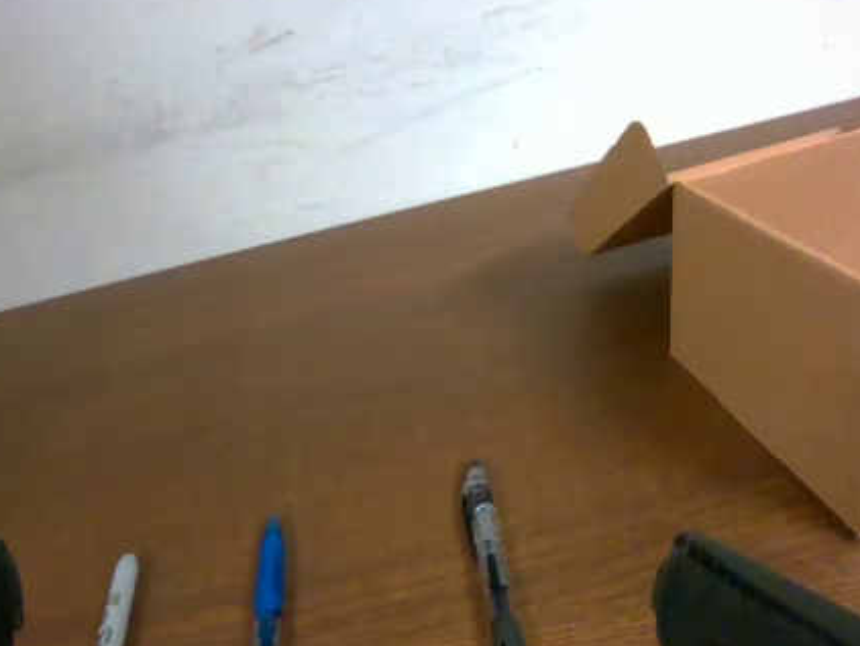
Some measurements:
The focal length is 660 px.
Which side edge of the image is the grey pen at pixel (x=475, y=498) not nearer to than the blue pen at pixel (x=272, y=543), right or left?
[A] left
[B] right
A
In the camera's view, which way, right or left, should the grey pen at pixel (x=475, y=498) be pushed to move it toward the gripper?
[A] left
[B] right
A
